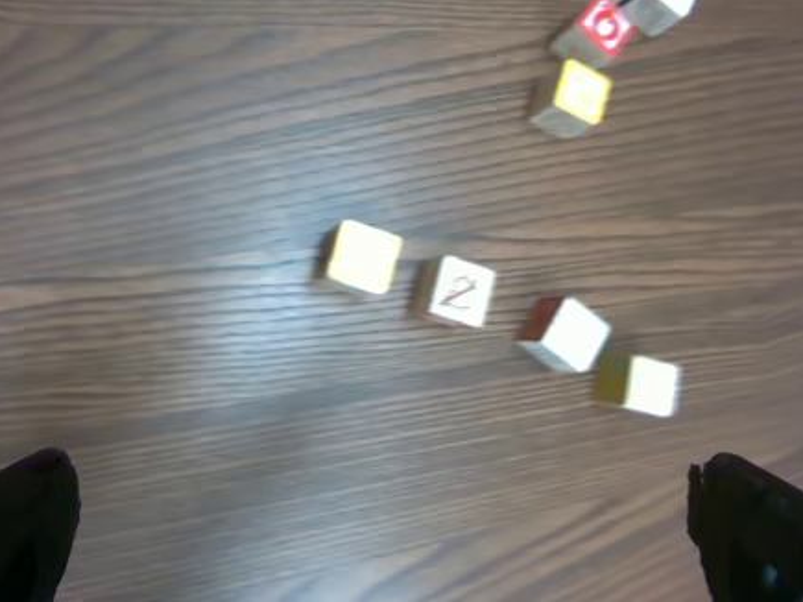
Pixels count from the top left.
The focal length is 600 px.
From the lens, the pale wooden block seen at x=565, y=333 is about 12 in away.
